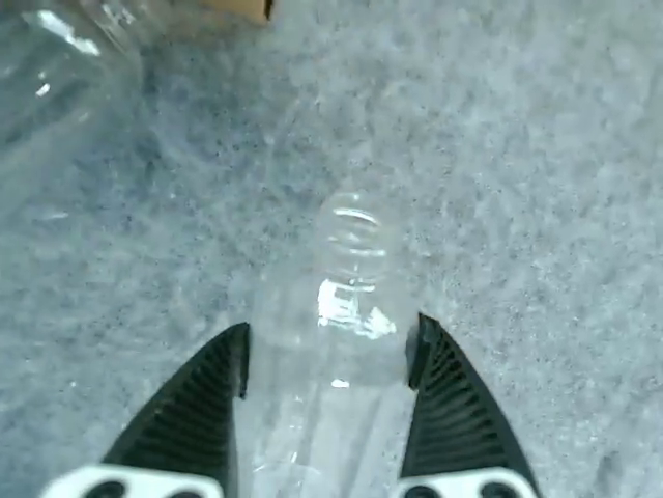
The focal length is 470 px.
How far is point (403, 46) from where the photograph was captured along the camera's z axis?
0.173 meters

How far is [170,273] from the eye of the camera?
164mm

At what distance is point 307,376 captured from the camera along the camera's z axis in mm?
155

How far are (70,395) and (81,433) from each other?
0.55 inches

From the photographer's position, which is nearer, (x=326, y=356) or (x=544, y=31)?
(x=326, y=356)

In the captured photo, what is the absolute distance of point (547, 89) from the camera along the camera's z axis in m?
0.186

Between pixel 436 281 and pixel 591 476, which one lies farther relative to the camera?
pixel 591 476

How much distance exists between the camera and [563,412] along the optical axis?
203 mm

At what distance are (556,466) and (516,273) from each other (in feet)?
0.292

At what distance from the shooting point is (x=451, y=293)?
0.186 meters

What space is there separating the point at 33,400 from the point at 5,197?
6.9 centimetres

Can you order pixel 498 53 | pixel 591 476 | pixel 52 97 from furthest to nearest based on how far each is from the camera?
1. pixel 591 476
2. pixel 498 53
3. pixel 52 97

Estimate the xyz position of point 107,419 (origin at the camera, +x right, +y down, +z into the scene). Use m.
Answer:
(-0.083, 0.060, 0.165)

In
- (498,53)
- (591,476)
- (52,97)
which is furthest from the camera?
(591,476)

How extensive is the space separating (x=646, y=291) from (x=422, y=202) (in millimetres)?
112

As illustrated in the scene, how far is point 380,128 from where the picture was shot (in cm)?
17.4

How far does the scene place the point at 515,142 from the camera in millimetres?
186

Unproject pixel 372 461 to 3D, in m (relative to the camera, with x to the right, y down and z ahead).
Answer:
(0.010, 0.075, 0.166)

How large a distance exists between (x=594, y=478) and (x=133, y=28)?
0.259 m

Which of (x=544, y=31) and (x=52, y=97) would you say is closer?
(x=52, y=97)

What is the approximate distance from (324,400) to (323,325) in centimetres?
2.7

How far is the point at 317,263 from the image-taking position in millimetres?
160

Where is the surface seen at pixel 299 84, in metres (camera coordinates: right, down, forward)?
(-0.016, -0.059, 0.167)
